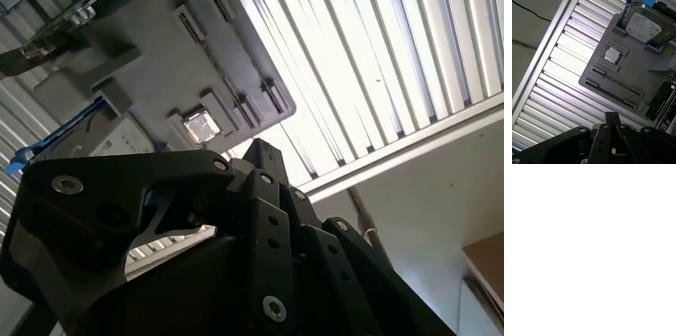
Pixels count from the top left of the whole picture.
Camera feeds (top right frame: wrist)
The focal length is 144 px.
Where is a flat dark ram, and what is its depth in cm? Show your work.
Position in the image: (663, 98)
Opposite edges: (648, 117), (670, 82)
Span in the image = sqrt((670 - 648)^2 + (117 - 82)^2) = 41 px
Real span ≈ 9.2 cm
Depth = focal length * real span / span in the image = 144 * 9.2 / 41 = 32.3 cm
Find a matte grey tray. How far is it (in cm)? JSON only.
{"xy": [629, 77], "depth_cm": 36.8}
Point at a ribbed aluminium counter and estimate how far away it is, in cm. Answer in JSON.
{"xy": [557, 73], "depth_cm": 37.4}
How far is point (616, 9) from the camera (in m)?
0.37
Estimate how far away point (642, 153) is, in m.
0.08
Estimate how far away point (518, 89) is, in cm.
37.3
